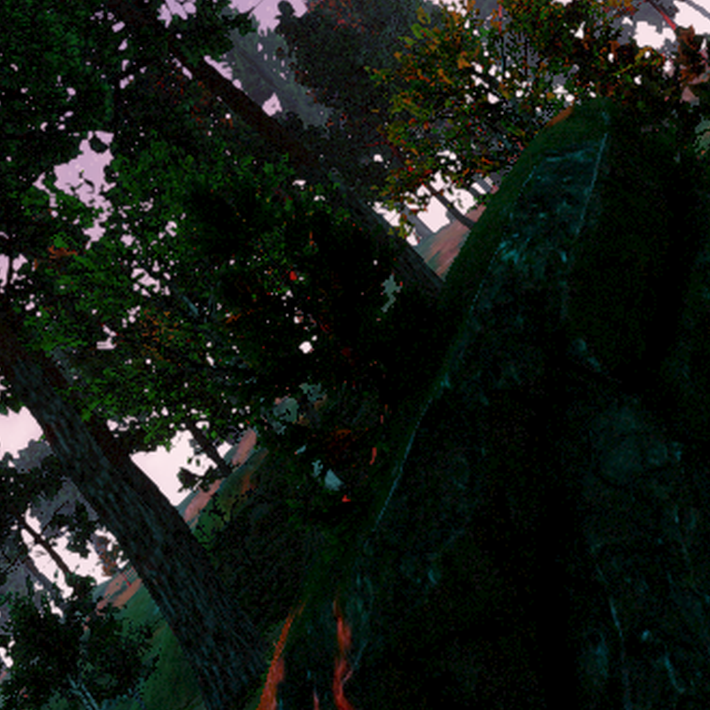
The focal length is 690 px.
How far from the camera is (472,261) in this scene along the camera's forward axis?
7.41 meters

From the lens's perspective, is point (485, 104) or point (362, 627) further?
point (485, 104)

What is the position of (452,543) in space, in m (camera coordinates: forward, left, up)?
(5.69, -0.80, -1.41)

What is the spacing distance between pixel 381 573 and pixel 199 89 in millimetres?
41283

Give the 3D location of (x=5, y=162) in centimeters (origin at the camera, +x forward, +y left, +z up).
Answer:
(3215, 1574, 904)

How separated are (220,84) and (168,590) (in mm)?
22396

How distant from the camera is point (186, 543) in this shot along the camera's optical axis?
28855 mm

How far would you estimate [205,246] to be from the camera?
27.5ft

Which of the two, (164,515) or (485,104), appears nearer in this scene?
(485,104)

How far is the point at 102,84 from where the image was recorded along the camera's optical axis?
2792 cm

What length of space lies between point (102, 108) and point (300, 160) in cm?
848

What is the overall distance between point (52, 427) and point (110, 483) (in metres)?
2.25

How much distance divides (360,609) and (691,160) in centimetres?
669

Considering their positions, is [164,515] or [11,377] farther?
[164,515]

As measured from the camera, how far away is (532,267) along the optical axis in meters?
6.17

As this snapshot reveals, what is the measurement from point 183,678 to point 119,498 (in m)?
23.2

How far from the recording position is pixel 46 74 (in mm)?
23168

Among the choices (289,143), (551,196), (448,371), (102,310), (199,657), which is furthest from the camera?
(289,143)

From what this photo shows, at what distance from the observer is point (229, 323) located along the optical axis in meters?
7.68

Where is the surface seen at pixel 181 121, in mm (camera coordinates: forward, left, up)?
(38476, 9712, 13421)

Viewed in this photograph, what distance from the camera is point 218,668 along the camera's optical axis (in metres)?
18.9

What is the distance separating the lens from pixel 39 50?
23.0 metres

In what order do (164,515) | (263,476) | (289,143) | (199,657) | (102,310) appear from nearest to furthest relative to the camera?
(199,657) → (102,310) → (164,515) → (289,143) → (263,476)
